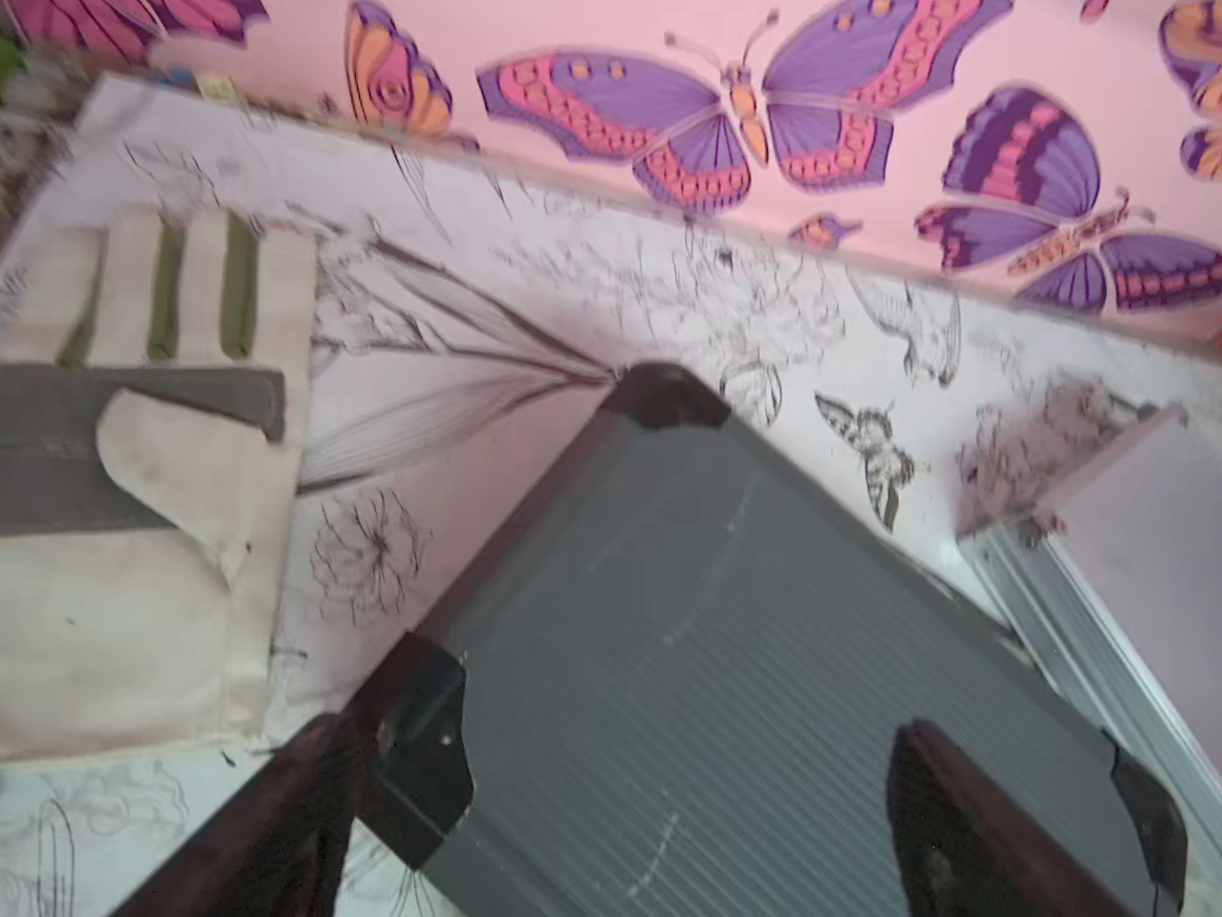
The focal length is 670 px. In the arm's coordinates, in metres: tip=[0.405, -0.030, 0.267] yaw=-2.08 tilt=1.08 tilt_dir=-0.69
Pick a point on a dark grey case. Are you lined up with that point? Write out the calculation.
Dark grey case: pixel (695, 639)
Spot straight below the gripper: (477, 808)
Error right in the picture ~ 0.080 m
Error up in the picture ~ 0.055 m
Picture right, in the arm's axes = (cos(yaw), sin(yaw)) = (cos(-2.08), sin(-2.08)) = (-0.487, -0.873)
Picture up, in the arm's axes = (-sin(yaw), cos(yaw)) = (0.873, -0.487)
Move = error right * picture right + error up * picture up = 0.080 * (-0.487, -0.873) + 0.055 * (0.873, -0.487) = (0.009, -0.097) m
Goal = tip + move = (0.405, -0.030) + (0.009, -0.097) = (0.414, -0.127) m
Distance to move = sqrt(0.009**2 + (-0.097)**2) = 0.097 m
Lined up (within 0.02 m)? 0.097 >= 0.02, so no
